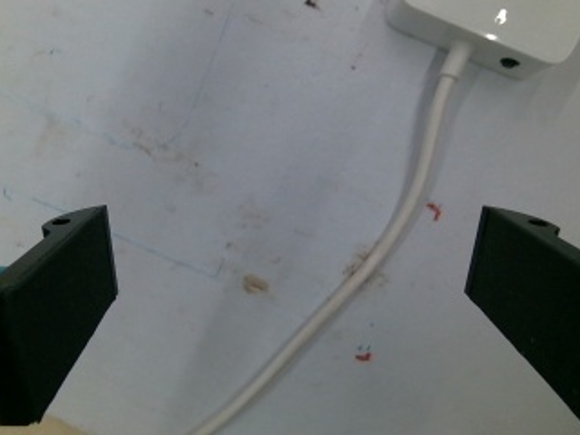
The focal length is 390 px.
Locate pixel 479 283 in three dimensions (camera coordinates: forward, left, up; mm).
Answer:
(107, -49, -17)

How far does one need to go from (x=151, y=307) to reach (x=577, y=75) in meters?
0.28

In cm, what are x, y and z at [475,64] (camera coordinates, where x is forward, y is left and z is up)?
(22.4, -10.1, 8.4)

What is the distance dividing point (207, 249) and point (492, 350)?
0.18 m

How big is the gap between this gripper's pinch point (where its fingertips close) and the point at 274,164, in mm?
122

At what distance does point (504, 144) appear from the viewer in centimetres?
22.9

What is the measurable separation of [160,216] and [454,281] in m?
0.18

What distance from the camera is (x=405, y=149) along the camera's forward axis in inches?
9.02

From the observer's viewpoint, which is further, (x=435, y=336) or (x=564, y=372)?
(x=435, y=336)

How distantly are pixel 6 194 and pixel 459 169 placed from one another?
273mm

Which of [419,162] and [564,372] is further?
[419,162]

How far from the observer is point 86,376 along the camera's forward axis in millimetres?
244

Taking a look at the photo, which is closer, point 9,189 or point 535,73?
point 535,73

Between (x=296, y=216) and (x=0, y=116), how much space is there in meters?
0.19

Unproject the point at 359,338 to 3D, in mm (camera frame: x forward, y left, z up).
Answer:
(242, -42, -73)

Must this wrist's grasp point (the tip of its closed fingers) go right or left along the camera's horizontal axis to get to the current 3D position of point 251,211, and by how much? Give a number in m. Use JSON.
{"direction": "left", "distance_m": 0.023}

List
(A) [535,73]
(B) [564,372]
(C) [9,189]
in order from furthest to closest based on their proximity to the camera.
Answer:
(C) [9,189] → (A) [535,73] → (B) [564,372]

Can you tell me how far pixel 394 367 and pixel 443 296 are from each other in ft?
0.17

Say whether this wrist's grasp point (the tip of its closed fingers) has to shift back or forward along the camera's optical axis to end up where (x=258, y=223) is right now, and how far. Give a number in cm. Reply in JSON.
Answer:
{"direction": "forward", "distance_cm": 12.0}

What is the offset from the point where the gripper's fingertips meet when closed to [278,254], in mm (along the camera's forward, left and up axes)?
(122, 7, -15)

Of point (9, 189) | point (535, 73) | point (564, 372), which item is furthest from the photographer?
point (9, 189)

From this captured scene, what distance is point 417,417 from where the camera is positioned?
0.25 metres

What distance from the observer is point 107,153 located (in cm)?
22.8

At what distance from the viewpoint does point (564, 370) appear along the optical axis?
7.9 cm

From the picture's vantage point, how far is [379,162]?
0.23m

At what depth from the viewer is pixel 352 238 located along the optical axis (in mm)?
235

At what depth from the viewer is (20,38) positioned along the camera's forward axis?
0.723ft
